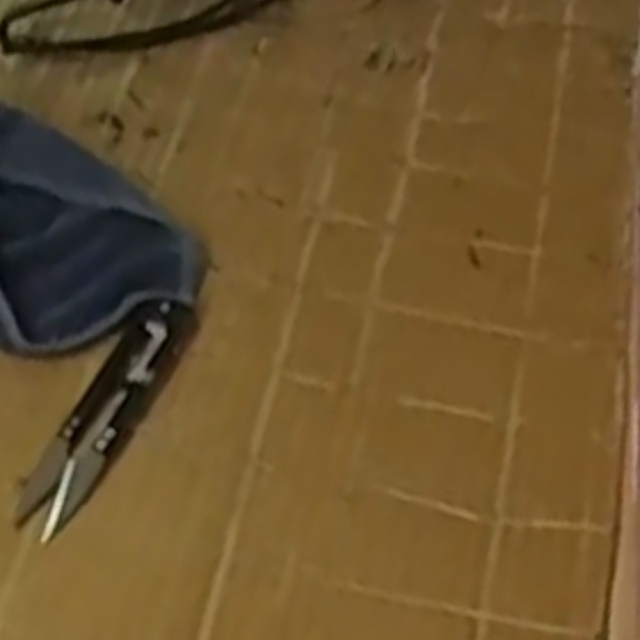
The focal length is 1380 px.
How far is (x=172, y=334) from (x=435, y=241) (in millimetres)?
117

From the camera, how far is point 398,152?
0.605 metres

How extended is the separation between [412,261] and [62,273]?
0.142 meters

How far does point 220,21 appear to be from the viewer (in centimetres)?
65.3

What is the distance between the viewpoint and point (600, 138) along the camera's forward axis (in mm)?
609

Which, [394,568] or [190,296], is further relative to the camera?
[190,296]

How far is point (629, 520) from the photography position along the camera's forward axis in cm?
50.1

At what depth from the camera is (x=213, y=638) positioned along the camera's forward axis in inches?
18.79

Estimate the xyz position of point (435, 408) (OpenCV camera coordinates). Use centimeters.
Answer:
(4.4, 3.4, 52.9)

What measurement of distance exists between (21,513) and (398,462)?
138 millimetres

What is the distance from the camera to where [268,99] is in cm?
62.1

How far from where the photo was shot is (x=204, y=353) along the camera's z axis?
0.545 meters

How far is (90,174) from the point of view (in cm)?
58.4

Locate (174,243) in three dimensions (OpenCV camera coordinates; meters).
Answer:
(-0.059, -0.031, 0.564)

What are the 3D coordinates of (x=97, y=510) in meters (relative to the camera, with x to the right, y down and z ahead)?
(-0.081, 0.069, 0.507)

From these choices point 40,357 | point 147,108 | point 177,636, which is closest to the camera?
point 177,636

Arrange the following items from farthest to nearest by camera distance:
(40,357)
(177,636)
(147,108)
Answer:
(147,108)
(40,357)
(177,636)

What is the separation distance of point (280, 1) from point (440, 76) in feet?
0.292

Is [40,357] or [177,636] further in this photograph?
[40,357]

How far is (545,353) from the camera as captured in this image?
0.545 m

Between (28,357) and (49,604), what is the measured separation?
0.336 feet

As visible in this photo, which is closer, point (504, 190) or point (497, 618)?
point (497, 618)

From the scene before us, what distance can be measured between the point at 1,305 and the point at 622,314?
24.6 cm
